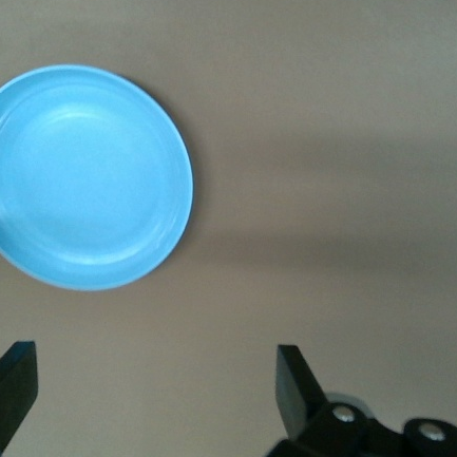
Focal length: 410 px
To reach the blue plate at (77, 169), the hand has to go left.
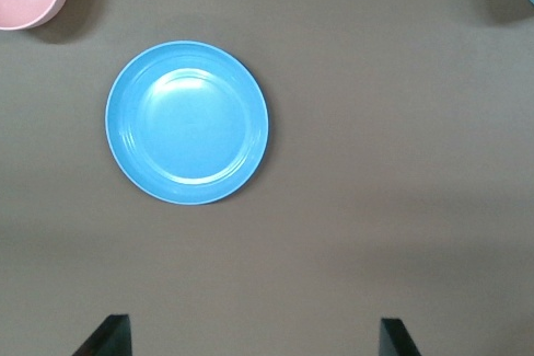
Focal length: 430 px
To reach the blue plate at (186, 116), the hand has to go left.
